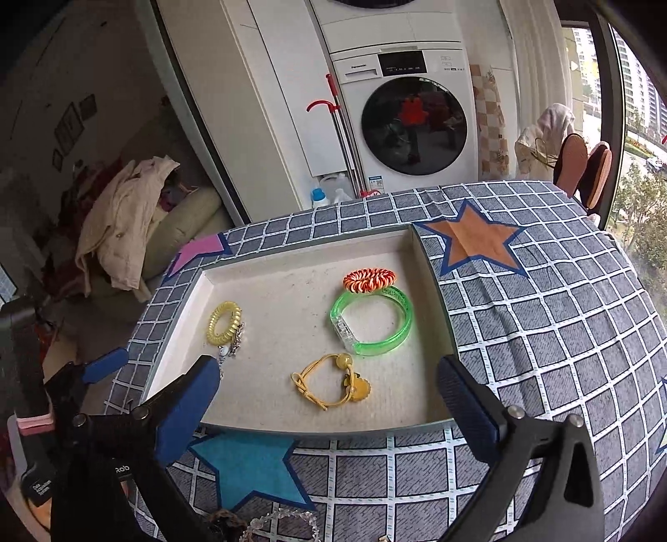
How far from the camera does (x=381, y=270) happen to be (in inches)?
9.79

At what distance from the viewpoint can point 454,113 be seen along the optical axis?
0.853m

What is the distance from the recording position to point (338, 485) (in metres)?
0.144

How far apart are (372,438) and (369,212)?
1.010 ft

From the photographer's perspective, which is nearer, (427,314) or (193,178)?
(427,314)

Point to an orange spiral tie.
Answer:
[369,280]

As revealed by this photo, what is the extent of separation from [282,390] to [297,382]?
0.83 inches

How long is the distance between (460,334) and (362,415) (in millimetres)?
110

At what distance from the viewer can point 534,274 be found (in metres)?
0.214

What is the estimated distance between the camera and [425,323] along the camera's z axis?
0.712 ft

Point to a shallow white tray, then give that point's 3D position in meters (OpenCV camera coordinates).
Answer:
[436, 292], at (0.093, 0.006, 0.204)

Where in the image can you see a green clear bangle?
(370, 323)

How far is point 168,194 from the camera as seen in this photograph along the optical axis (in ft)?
3.124

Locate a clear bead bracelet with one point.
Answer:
[283, 523]

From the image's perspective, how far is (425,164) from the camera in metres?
1.067

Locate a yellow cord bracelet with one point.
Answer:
(331, 385)

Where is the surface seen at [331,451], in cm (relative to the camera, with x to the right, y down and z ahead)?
(0.4, 12.6, 16.5)

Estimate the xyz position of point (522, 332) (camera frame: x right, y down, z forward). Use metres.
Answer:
(0.174, 0.043, 0.176)

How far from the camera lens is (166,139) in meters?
1.065

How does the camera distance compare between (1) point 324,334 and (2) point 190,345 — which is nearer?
(1) point 324,334

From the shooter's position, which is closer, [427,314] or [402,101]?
[427,314]

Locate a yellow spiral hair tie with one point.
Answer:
[225, 323]

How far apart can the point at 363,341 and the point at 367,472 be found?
0.114 m
